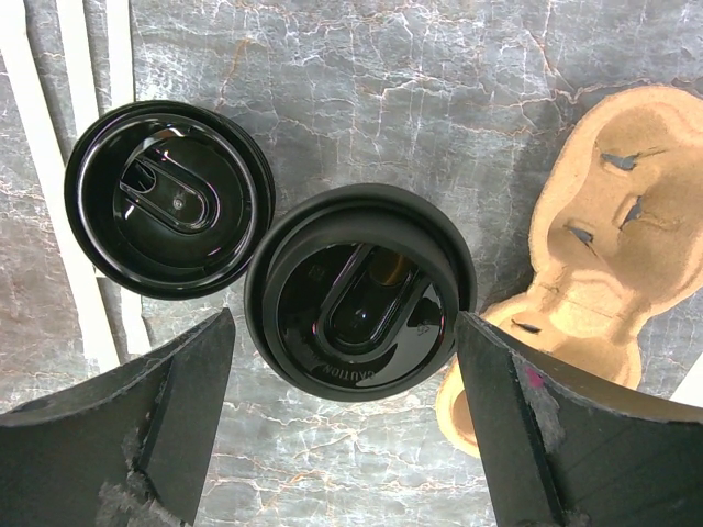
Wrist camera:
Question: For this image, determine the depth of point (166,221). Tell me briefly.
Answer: Looks like 8.3 in.

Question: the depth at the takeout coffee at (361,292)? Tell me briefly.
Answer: Depth: 6.1 in.

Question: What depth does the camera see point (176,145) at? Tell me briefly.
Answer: Estimated at 7.8 in.

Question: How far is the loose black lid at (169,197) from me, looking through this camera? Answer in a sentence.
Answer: I'd say 8.1 in.

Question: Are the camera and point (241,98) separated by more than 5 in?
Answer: yes

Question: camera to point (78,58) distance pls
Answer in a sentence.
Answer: It's 8.6 in away.

